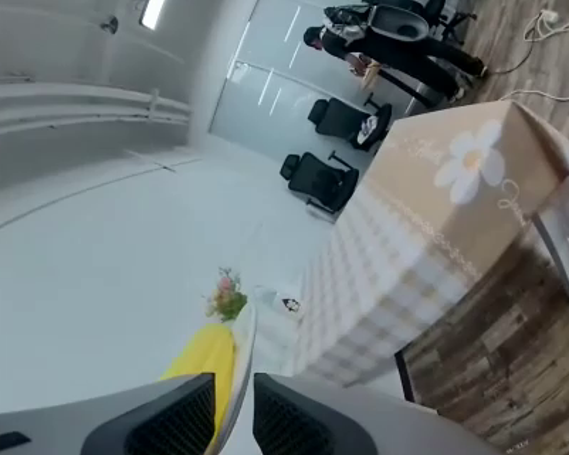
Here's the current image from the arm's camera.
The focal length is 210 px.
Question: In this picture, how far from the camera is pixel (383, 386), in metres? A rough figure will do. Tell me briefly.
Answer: Pixel (383, 386) sits about 0.8 m away.

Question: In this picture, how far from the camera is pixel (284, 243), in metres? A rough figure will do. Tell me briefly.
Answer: Pixel (284, 243) sits about 1.6 m away.

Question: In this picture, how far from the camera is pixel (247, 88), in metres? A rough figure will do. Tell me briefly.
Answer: Pixel (247, 88) sits about 2.8 m away.

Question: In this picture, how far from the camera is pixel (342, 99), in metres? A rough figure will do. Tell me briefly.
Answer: Pixel (342, 99) sits about 2.7 m away.

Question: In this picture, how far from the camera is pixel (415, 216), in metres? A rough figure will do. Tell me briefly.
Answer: Pixel (415, 216) sits about 0.5 m away.

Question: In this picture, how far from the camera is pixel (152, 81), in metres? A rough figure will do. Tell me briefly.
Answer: Pixel (152, 81) sits about 2.7 m away.

